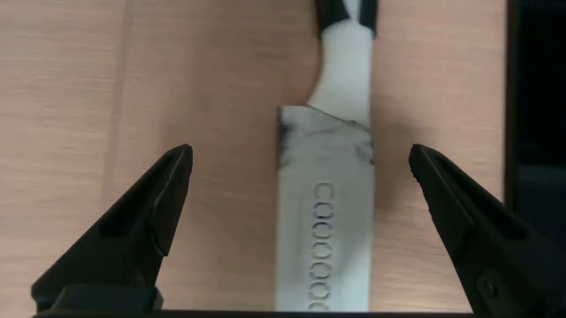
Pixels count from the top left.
Does the spot at pixel x=300, y=20 appear deeper in the image than the spot at pixel x=340, y=299?
Yes.
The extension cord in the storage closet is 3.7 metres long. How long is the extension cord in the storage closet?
3.7 metres
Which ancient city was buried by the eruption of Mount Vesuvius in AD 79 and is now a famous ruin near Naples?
The city was Pompeii.
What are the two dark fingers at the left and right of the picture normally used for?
Grasping and holding things
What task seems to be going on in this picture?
A gripper seems to be reaching for a long, flat item lying on a surface.
how far away is the spot at pixel x=467, y=206 from the camera in this shot
Answer in a sentence.
The distance from the camera to the spot at pixel x=467, y=206 is 9.1 centimetres.
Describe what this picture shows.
Two dark gripper fingers frame a flat, greyish rectangular piece with a row of oval outlines and a white and black end, lying on a brownish surface.
